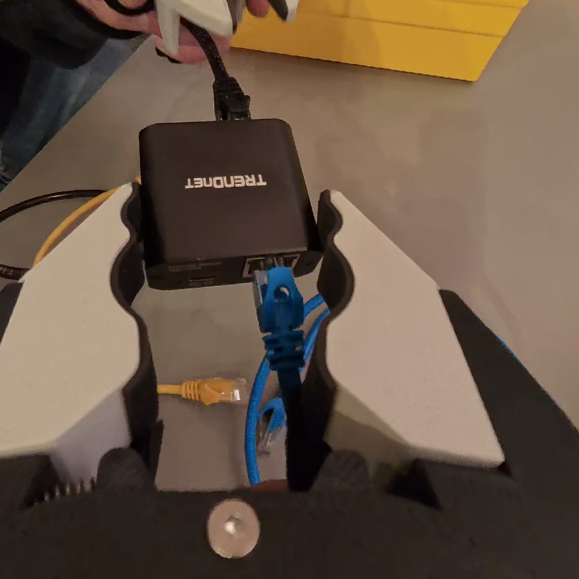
the switch near <218, 197> depth estimate: 12.6 cm
the spot at <513, 220> vs the spot at <351, 243> nearer: the spot at <351, 243>
the spot at <511, 32> depth from viewpoint: 46.7 cm
the spot at <451, 171> depth (from camera): 36.6 cm
depth at the spot at <166, 208>: 12.1 cm
camera-to-spot at <54, 176> distance: 33.7 cm
the spot at <214, 304> observed depth: 29.6 cm
